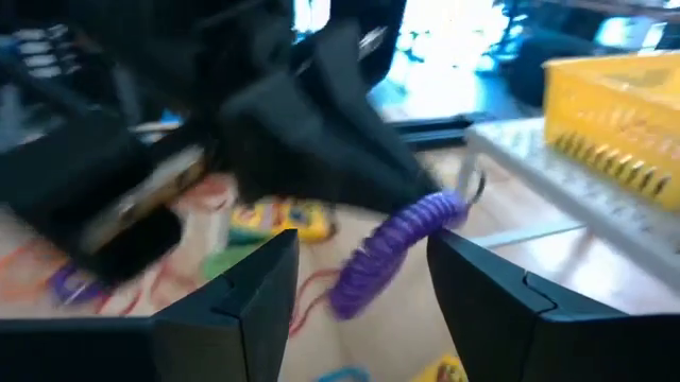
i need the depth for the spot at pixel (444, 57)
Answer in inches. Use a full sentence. The spot at pixel (444, 57) appears at a camera distance of 152.3 in.
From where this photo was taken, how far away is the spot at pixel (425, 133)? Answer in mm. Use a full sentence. The spot at pixel (425, 133) lies at roughly 546 mm from the camera.
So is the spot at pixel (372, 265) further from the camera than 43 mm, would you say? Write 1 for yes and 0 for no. 1
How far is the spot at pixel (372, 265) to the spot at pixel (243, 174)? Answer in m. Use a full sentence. In the real scene, the spot at pixel (372, 265) and the spot at pixel (243, 174) are separated by 0.058 m, point to point.
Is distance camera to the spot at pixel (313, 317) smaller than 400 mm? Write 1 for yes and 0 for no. 1
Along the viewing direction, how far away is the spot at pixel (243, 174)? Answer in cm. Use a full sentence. Relative to the camera, the spot at pixel (243, 174) sits at a depth of 12.5 cm.
